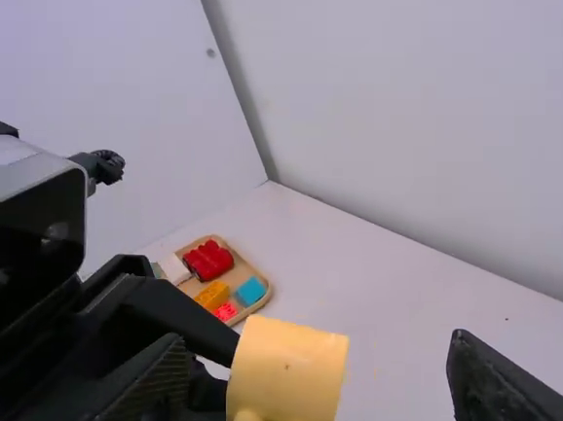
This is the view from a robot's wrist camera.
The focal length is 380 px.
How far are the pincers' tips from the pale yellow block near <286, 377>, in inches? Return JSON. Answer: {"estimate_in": 0.6}
